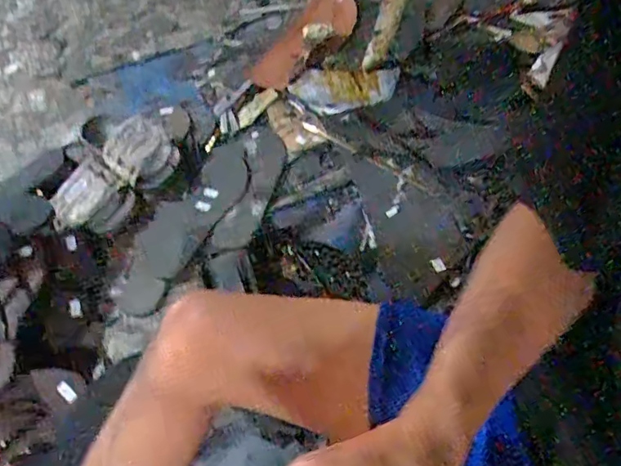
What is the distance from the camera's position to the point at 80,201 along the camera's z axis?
34.13 inches

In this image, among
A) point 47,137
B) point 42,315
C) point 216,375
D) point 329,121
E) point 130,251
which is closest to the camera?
point 216,375

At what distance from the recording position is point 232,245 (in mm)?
827

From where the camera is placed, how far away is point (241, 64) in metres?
1.141

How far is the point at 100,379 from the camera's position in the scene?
0.704 m

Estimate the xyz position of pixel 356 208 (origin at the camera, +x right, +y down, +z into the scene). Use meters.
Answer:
(0.069, -0.036, 0.816)

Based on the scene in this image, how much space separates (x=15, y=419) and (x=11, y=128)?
64.2 cm

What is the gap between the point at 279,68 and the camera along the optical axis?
0.973 meters

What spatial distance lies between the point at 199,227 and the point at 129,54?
0.584 m

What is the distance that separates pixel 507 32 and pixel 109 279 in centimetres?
77.1

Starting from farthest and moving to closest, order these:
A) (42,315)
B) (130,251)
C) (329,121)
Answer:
(329,121), (130,251), (42,315)

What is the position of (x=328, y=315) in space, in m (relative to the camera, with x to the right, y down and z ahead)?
(0.017, 0.082, 0.545)

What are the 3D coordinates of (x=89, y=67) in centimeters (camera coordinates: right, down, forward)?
(-45.3, -33.9, 112.6)

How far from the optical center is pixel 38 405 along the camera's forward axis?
0.663m

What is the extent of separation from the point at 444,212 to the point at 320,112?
308mm

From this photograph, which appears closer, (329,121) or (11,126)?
(329,121)

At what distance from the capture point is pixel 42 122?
3.480ft

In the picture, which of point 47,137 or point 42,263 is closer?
point 42,263

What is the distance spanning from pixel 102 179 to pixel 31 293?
0.217 m

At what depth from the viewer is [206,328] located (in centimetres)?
52.2

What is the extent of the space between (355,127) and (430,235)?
25.8cm

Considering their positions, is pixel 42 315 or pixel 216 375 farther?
pixel 42 315

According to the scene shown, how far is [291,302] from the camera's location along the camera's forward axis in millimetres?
539
